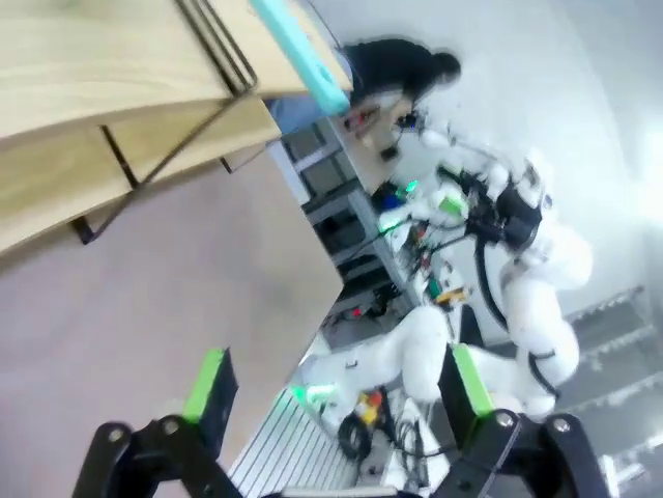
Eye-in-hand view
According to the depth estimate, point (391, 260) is 2.0m from the camera.
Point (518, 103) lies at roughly 2.6m from the camera.
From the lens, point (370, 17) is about 2.7m away.
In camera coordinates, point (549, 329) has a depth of 0.6m.
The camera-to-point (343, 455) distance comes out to 1.0m.
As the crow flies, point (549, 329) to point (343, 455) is 0.7m.
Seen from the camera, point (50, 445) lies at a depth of 0.3m.
